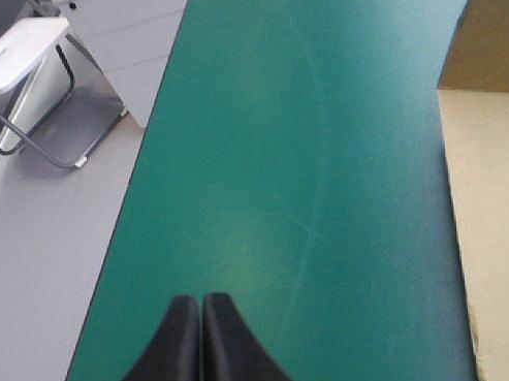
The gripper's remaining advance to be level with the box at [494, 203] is 0.20 meters.
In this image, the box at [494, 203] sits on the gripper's right.
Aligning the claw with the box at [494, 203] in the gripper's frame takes 0.19 meters right and 0.05 meters down.
